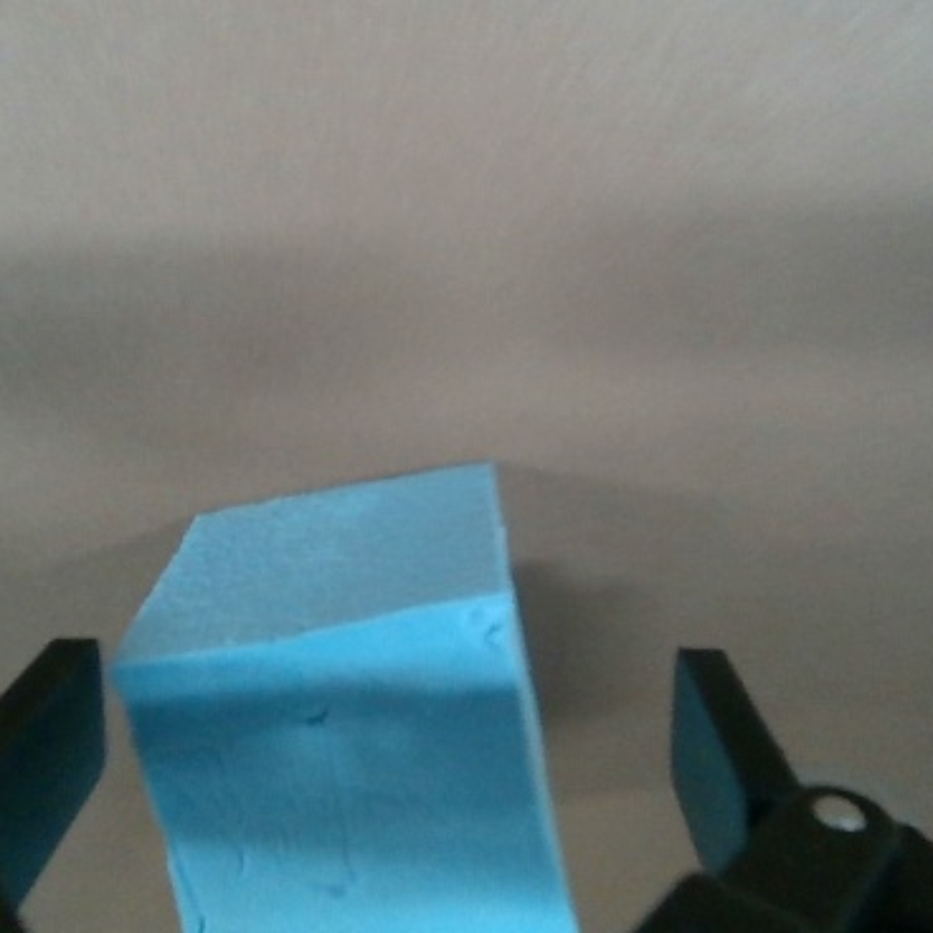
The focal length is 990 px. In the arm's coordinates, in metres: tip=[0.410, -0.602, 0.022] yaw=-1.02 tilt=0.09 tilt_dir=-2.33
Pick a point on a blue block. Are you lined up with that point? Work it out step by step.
Blue block: at (330, 728)
Where the gripper would land: (389, 706)
Offset right in the image ≈ -0.006 m
Offset up in the image ≈ 0.015 m (as if seen from straight overhead; perspective puts the point's pixel below the landing spot)
Image right, in the arm's axes = (cos(yaw), sin(yaw)) = (cos(-1.02), sin(-1.02)) = (0.523, -0.852)
Image up, in the arm's axes = (-sin(yaw), cos(yaw)) = (0.852, 0.523)
Move = offset right × image right + offset up × image up = -0.006 × (0.523, -0.852) + 0.015 × (0.852, 0.523) = (0.010, 0.013) m
New position = tip + move = (0.410, -0.602) + (0.010, 0.013) = (0.420, -0.589) m
Distance to move = √(0.010² + 0.013²) = 0.016 m
Lined up (within 0.02 m)? 0.016 < 0.02, so yes
